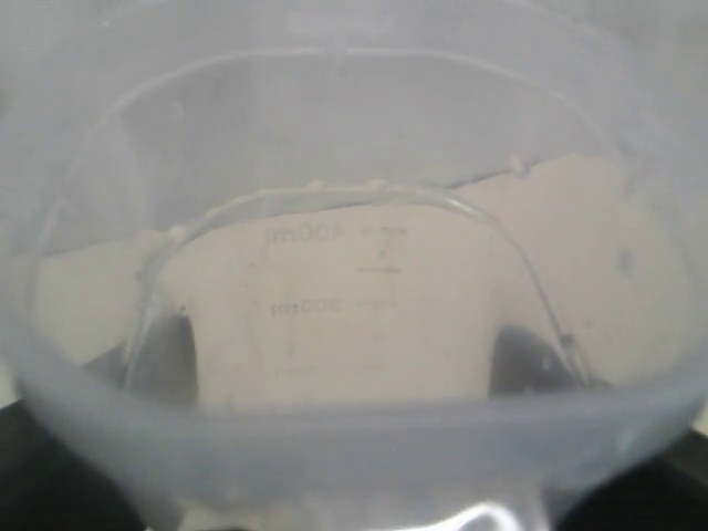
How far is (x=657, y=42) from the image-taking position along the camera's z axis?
467mm

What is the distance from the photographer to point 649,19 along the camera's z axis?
0.452m
